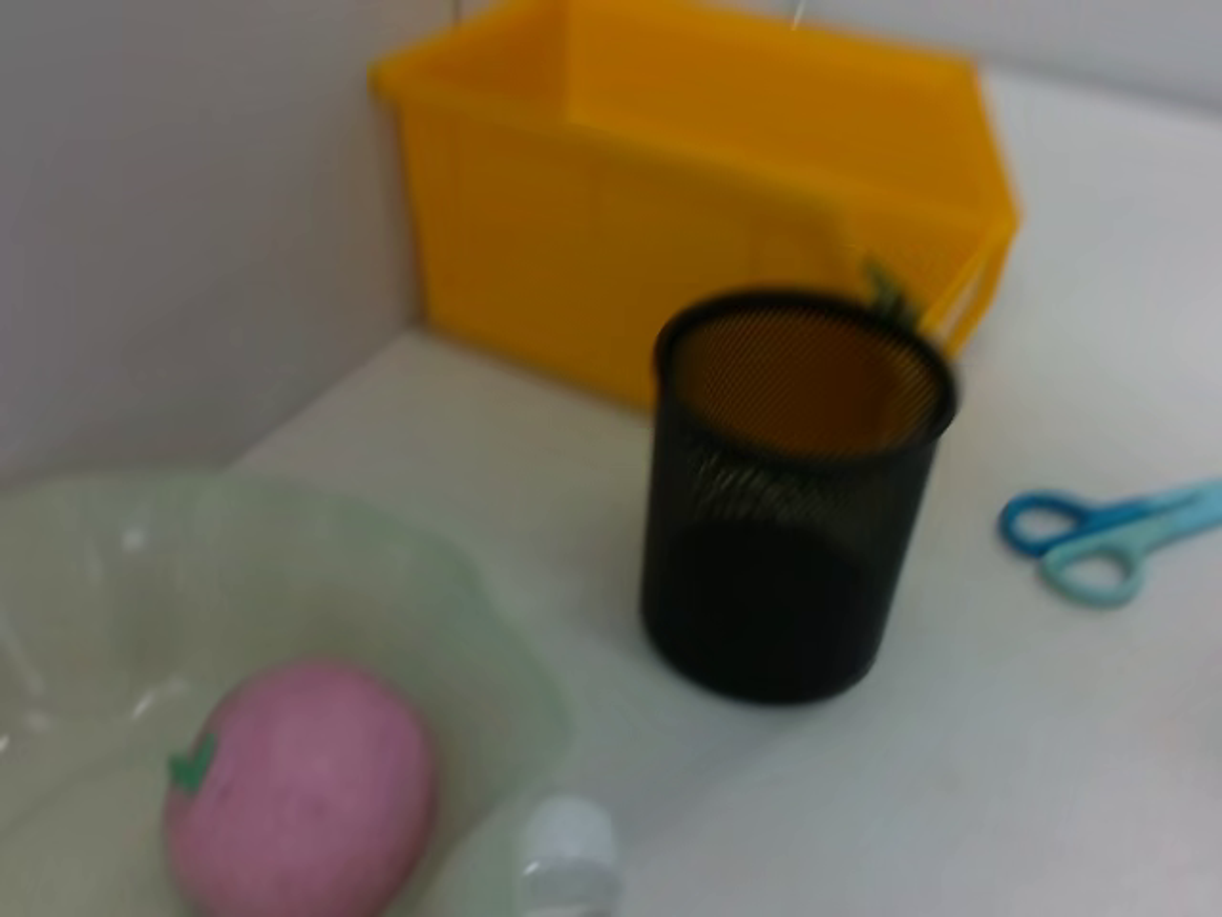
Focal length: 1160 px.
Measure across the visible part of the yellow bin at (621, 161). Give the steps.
Actual span ≈ 23.0 cm
Edges: (417, 230), (989, 131)
Apparent span = √((989 - 417)² + (230 - 131)²) = 581 px
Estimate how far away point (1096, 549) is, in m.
0.410
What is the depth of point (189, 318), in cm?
39.2
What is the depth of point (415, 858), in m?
0.286
